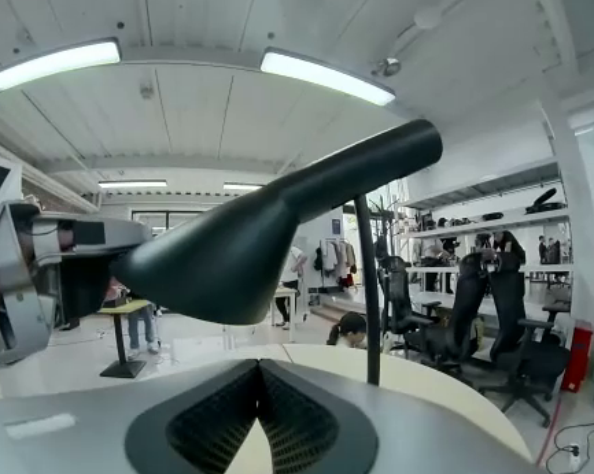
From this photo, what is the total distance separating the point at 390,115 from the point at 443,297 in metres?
1.95

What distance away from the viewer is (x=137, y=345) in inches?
64.63

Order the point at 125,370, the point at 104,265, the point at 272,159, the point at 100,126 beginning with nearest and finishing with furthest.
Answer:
the point at 104,265, the point at 125,370, the point at 100,126, the point at 272,159

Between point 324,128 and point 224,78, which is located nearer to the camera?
point 224,78

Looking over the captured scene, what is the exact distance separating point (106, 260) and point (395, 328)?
6.743ft

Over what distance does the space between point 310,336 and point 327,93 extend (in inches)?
107.37

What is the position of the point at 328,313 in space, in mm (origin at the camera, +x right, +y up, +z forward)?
(586, -1340, 3555)

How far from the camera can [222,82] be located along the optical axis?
1.49 m

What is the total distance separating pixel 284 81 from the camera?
5.195 feet

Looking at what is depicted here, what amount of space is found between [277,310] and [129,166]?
10.190 ft

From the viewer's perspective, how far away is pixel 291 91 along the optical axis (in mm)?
1703

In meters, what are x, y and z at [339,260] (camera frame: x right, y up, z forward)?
(0.954, -0.524, 4.627)

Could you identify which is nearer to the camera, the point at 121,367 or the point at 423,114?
the point at 121,367

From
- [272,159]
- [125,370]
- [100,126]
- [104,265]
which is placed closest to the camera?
[104,265]

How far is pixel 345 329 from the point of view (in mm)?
1306

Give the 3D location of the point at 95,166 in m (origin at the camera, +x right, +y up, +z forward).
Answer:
(-2.654, 1.062, 1.987)

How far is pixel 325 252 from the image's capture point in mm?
4585

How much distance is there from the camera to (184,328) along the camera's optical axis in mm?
2562

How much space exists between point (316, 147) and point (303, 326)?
2519mm

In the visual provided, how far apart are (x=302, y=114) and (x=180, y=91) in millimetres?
1187

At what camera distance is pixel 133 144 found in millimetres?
1994

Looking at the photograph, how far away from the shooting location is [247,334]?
251.0 centimetres

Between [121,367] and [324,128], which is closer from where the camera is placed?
[121,367]
